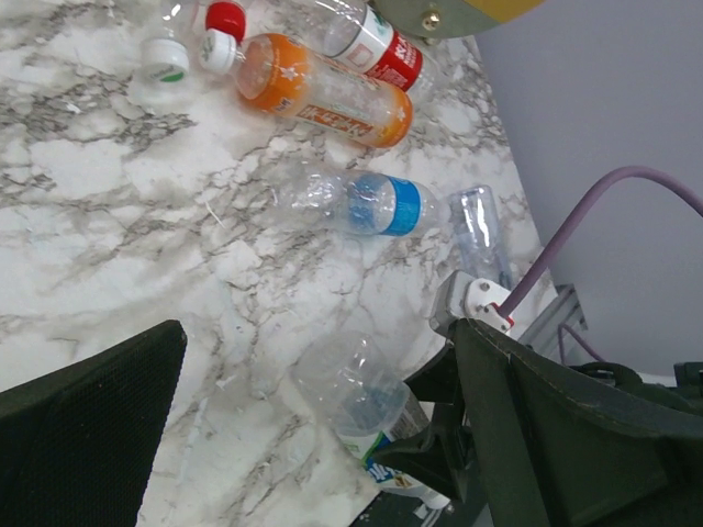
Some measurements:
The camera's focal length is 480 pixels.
Where is the white label at column 361, row 55 left-right relative to the gripper fingers, and how far, in inches? 1.2 inches to the right
How far sideways must you move the gripper to be aligned with the orange bottle, in inches? 1.1 inches to the left
If we only count the gripper's forward direction, how far is the orange bottle from the fingertips, in inches? 11.3 inches
Work out how far the white label at column 361, row 55 is from the camera's viewpoint. Measure in inches. 19.0 inches
